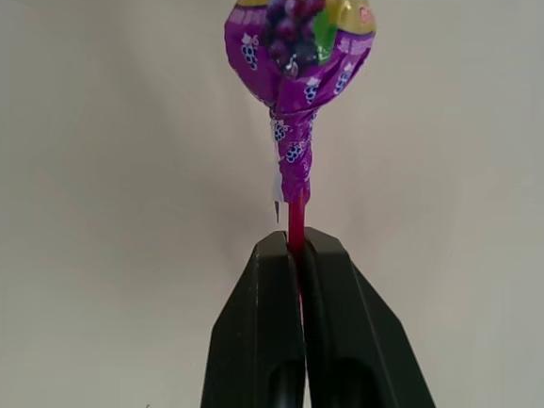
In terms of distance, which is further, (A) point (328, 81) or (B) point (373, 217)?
(B) point (373, 217)

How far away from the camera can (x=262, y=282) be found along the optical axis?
7.0 centimetres

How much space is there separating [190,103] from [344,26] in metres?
0.057

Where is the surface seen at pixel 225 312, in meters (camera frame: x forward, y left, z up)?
(0.067, 0.008, -0.020)

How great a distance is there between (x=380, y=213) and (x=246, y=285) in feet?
0.200

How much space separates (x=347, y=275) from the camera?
71 millimetres

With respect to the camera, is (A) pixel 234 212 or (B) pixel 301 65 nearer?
(B) pixel 301 65

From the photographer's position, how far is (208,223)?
109 mm

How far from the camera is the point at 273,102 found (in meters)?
0.070

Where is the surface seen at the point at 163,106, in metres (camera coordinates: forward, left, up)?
(0.106, 0.031, 0.027)

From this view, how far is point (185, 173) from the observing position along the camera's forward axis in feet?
0.357

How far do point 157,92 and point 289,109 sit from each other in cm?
5.2

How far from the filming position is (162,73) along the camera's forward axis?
104 millimetres

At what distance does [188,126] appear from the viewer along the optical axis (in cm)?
10.8

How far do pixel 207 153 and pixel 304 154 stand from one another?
0.041 meters

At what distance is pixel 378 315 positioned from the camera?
0.065 meters
